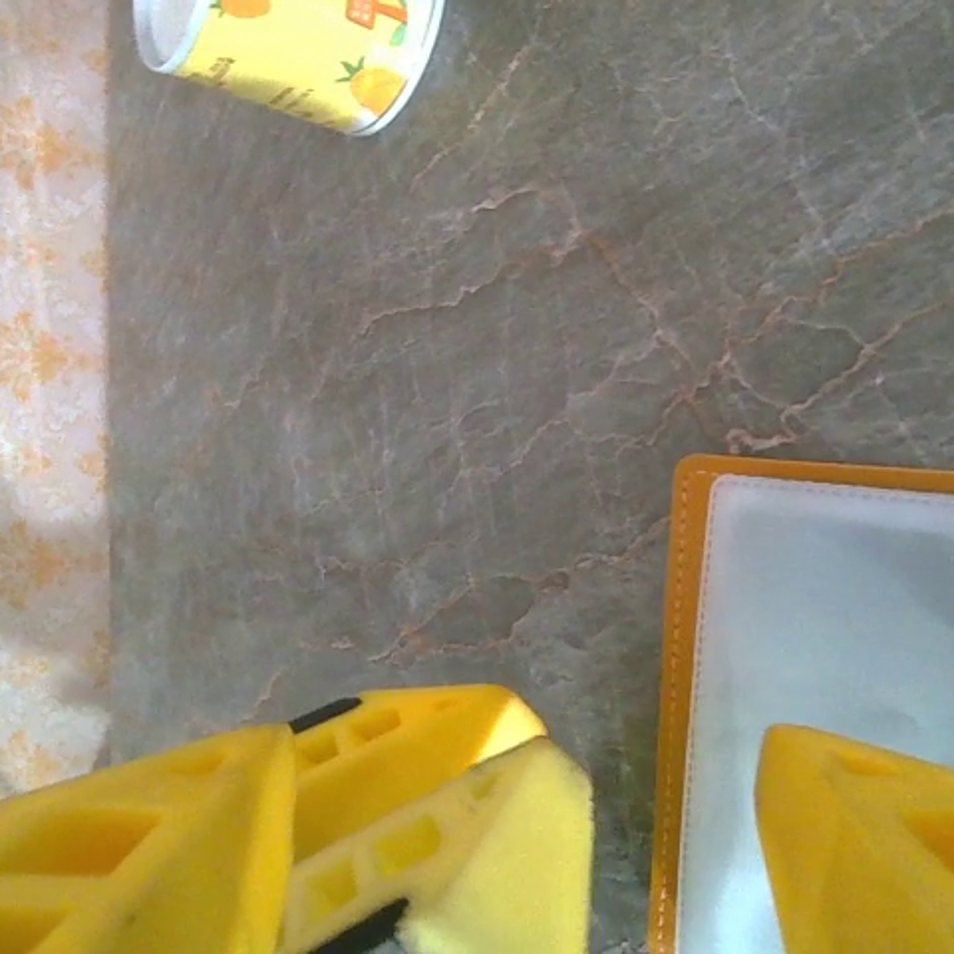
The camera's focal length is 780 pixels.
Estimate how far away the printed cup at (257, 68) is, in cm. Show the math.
True span ≈ 7.6 cm
Edges: (150, 68), (424, 68)
Span in pixels = 424 − 150 = 274 px
Depth = focal length × true span / span in pixels = 780 × 7.6 / 274 = 21.6 cm
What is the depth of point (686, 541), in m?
0.149
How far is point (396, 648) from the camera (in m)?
0.237
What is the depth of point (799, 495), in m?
0.126
